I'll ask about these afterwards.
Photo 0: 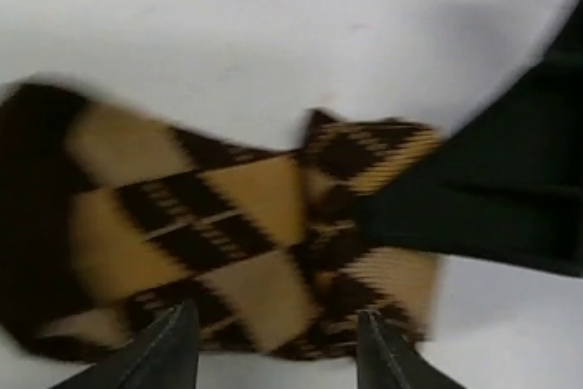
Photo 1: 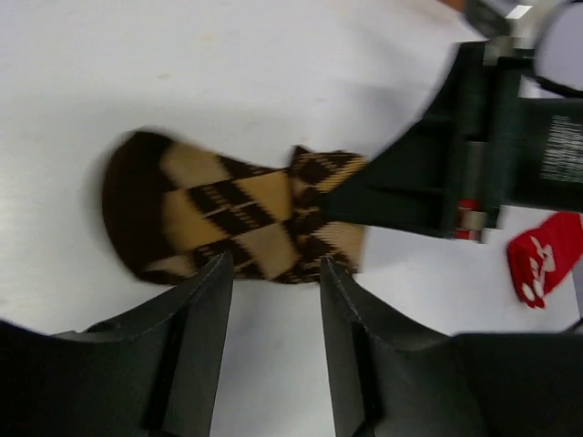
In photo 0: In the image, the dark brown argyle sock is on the left.
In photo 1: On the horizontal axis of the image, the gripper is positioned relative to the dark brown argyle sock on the right.
